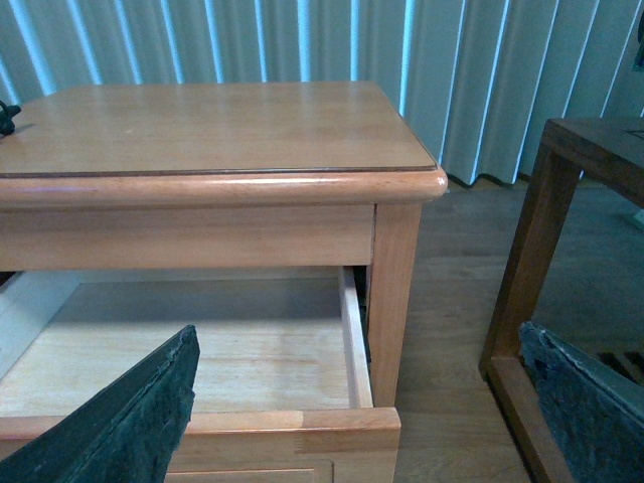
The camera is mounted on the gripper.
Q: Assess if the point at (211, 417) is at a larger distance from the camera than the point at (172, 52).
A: no
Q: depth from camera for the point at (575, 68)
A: 132.6 centimeters
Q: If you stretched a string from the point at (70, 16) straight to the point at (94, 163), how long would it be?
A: 107.0 centimeters
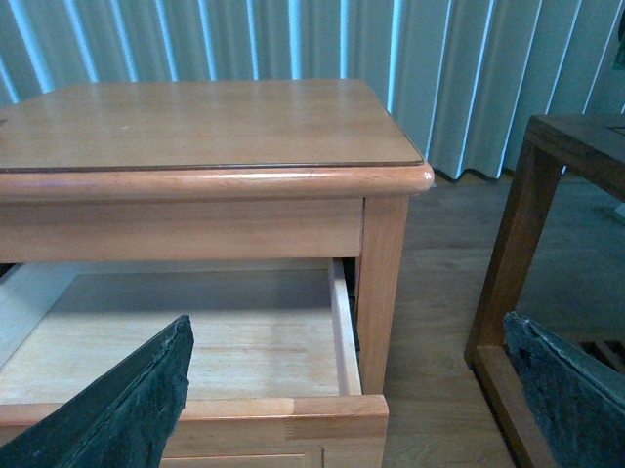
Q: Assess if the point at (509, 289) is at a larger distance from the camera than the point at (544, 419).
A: yes
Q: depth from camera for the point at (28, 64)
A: 111.4 centimeters
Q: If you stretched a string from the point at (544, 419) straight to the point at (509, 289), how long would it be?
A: 63.9 centimeters
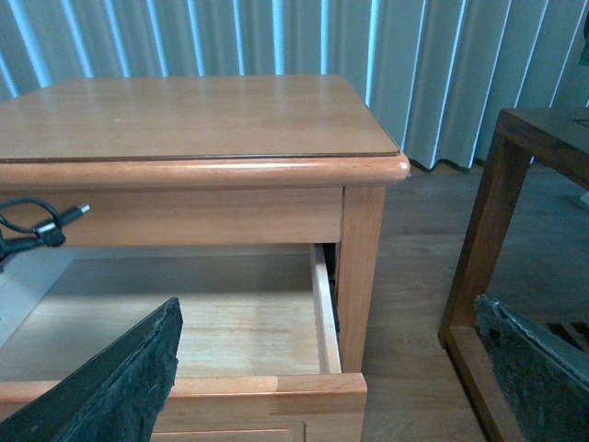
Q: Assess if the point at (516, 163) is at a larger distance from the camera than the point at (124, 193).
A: yes
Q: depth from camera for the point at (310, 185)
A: 31.6 centimeters
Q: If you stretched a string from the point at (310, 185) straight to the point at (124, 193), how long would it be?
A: 16.3 centimeters
